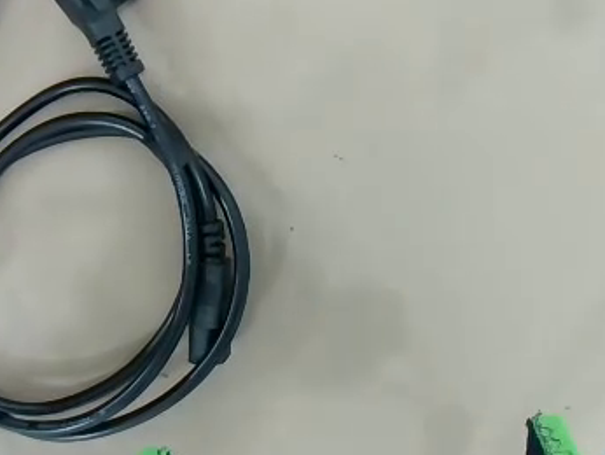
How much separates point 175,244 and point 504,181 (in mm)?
153

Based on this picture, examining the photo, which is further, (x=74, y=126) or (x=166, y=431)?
(x=166, y=431)

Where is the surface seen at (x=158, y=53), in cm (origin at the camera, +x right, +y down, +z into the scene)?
(-6.3, -7.5, 26.3)

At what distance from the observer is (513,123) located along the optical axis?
0.922ft

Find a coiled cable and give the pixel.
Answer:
(210, 251)

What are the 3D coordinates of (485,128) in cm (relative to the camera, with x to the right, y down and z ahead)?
(8.4, -4.6, 28.0)

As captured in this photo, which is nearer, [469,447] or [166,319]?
[166,319]

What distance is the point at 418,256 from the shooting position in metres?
0.287

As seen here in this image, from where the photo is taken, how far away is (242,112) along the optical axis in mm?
270

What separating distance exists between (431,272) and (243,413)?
111 mm

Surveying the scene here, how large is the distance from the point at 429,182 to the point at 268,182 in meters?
0.072

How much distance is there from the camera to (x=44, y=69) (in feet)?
0.849

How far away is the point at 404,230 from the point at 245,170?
7.6cm

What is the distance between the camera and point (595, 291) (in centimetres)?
29.8

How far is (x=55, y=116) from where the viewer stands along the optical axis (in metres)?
0.261

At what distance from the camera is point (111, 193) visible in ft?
0.885

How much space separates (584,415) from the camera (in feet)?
1.016

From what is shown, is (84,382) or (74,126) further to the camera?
(84,382)
